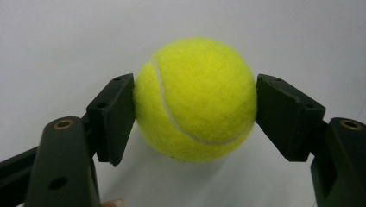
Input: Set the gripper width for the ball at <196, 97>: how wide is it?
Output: ~6.6 centimetres
